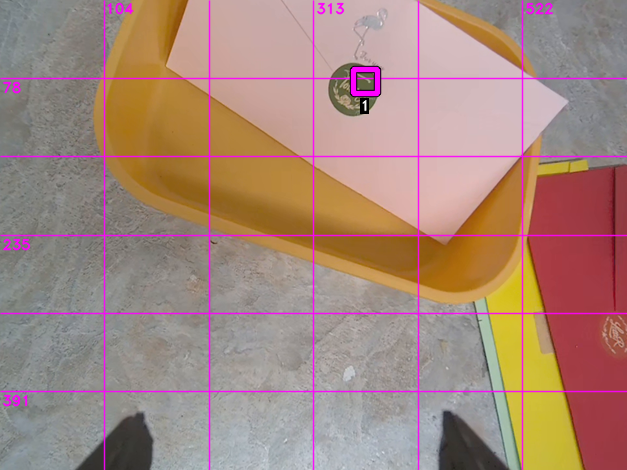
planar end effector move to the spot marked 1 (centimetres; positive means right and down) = [4, -2]
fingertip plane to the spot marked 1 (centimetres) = 19
